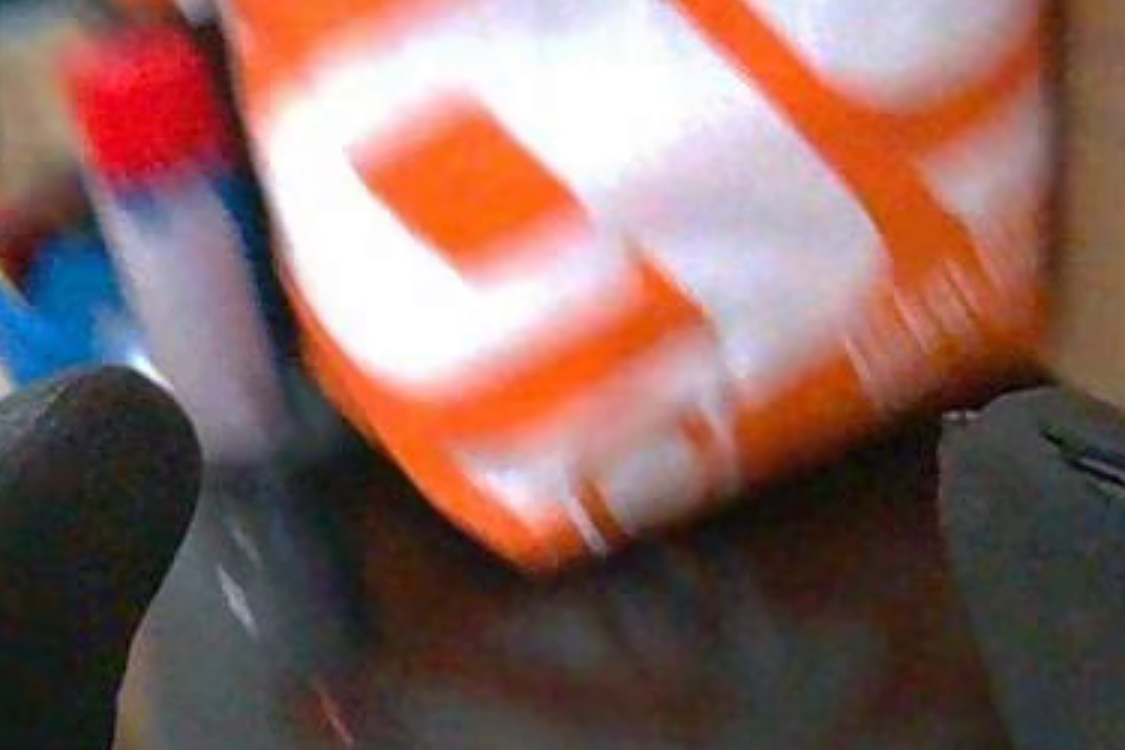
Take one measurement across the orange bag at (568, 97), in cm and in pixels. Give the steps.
True size ≈ 27.4 cm
Edge pixels: (250, 100), (1042, 94)
Size in the image = √((1042 − 250)² + (100 − 94)²) = 792 px
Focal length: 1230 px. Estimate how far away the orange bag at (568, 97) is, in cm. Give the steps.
Depth = focal length × true size / size in the image = 1230 × 27.4 / 792 = 42.6 cm
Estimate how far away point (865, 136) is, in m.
0.43
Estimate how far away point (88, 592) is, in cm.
8.2
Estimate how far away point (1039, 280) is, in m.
0.46
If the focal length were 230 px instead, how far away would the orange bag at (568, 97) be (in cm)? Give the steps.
Depth = focal length × true size / size in the image = 230 × 27.4 / 792 = 8.0 cm
